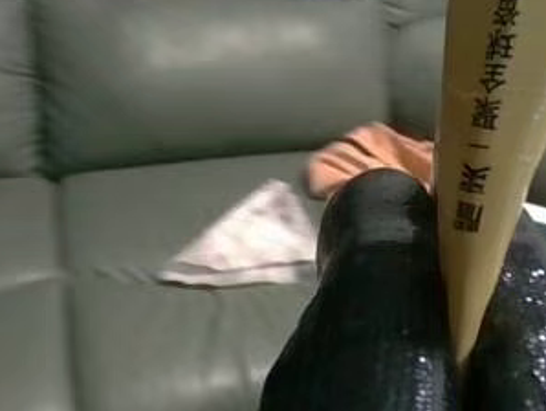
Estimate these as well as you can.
> Depth check: is pixel (482, 134) in front of pixel (297, 232) from the camera's point of view? Return a boolean.
True
> Measure how far pixel (90, 125) and pixel (504, 85) are from each other.
0.962 meters
> Can you tell if pixel (99, 191) is closer to the camera than pixel (504, 85)? Return a boolean.
False
